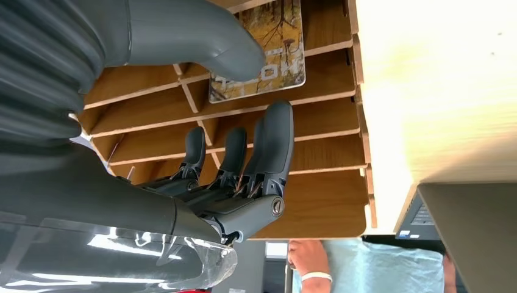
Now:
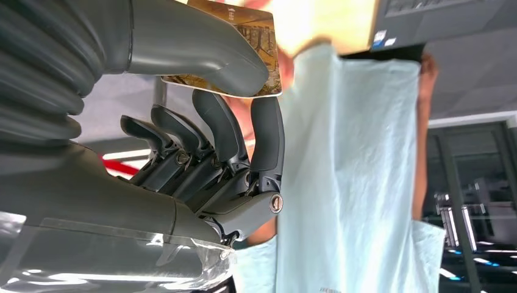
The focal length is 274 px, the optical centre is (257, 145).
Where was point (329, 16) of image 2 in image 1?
hidden
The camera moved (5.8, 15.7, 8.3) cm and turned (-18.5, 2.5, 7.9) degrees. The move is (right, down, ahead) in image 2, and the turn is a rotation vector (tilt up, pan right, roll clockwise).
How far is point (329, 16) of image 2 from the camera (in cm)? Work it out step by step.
Match in image 1: hidden, so can't triangulate
Depth by eye ≈ 47.1 cm
